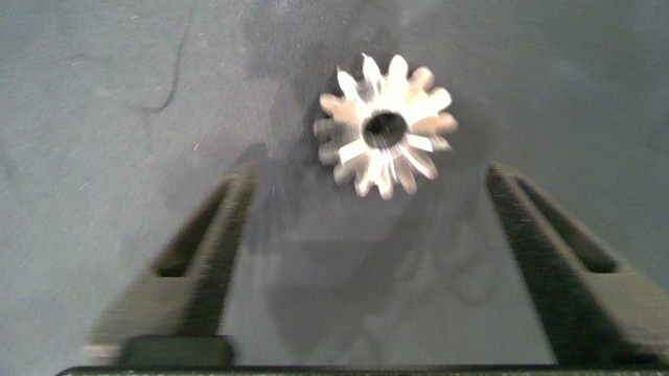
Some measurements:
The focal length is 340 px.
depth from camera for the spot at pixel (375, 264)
17.7 centimeters

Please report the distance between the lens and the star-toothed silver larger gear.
12.5 centimeters

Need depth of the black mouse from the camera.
I can't spot any black mouse.

